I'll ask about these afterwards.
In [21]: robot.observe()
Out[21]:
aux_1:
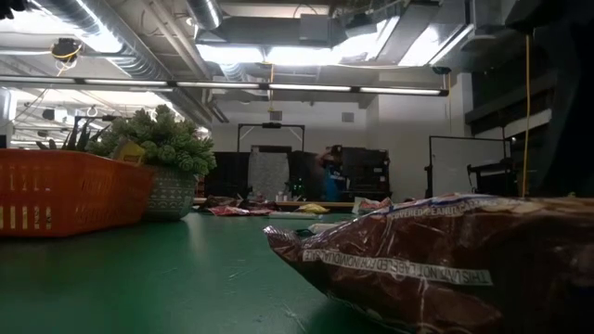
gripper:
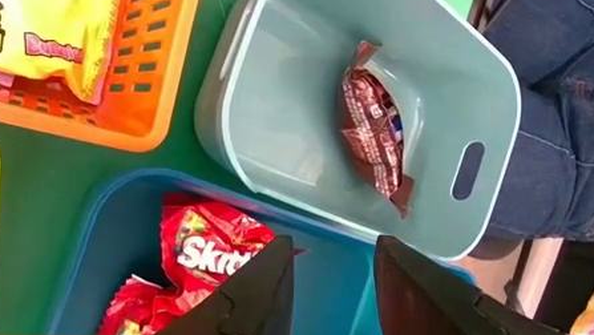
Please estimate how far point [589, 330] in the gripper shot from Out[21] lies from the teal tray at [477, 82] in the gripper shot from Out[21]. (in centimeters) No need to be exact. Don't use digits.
one hundred seventy-two centimetres
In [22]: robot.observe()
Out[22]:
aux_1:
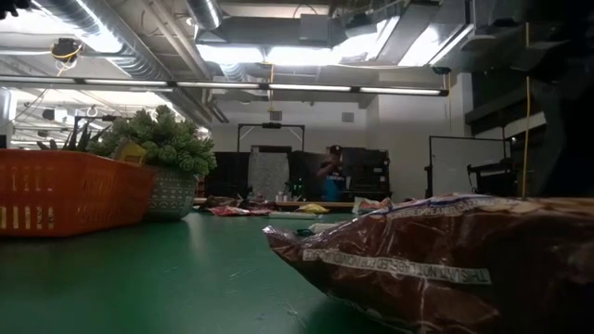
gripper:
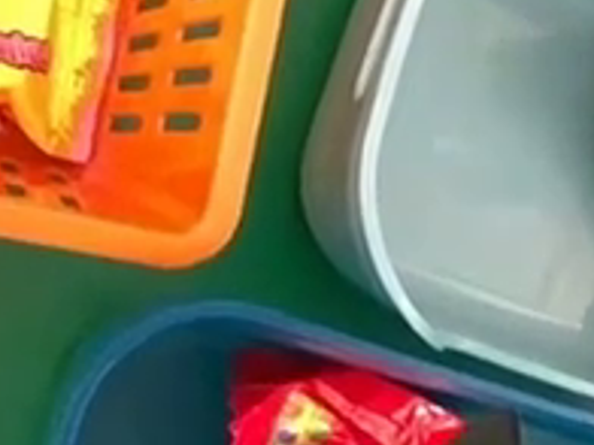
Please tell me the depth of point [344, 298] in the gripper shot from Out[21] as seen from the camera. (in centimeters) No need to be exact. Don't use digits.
twenty-five centimetres
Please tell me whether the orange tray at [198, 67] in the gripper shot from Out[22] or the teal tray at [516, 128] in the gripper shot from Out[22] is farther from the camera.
the teal tray
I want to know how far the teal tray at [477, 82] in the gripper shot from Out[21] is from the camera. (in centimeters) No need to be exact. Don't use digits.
twenty-three centimetres
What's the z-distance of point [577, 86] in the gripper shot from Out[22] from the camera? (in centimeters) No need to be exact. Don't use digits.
twenty-two centimetres
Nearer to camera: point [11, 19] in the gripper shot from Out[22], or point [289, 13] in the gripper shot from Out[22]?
point [11, 19] in the gripper shot from Out[22]
